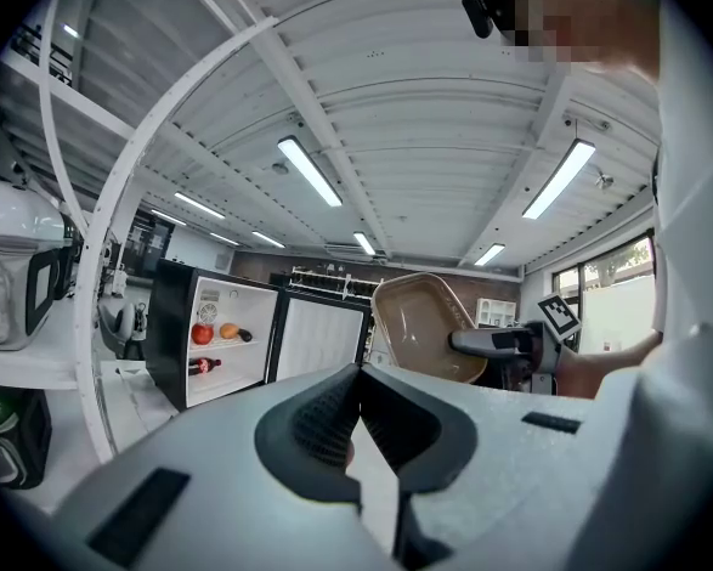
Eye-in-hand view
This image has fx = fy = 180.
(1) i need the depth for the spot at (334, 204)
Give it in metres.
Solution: About 2.428 metres.
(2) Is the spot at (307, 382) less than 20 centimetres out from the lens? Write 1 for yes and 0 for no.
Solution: 1
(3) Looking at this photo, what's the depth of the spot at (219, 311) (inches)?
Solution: About 27.4 inches.
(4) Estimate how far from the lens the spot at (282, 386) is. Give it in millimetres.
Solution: About 78 millimetres.
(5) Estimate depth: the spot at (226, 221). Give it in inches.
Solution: About 167.5 inches.
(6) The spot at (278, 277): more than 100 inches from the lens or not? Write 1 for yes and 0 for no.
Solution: 1
